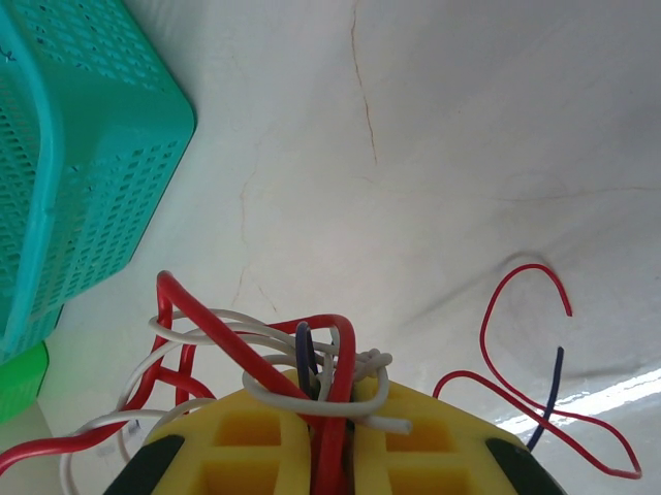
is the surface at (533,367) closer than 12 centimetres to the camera no
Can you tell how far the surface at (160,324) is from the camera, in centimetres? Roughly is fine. It's roughly 11 centimetres from the lens.
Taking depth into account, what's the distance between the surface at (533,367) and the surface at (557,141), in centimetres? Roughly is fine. Looks like 9 centimetres.
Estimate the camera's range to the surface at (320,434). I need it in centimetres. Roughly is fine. Estimated at 7 centimetres.
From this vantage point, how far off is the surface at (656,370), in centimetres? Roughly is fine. Estimated at 15 centimetres.
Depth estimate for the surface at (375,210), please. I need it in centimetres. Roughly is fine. The surface at (375,210) sits about 20 centimetres away.
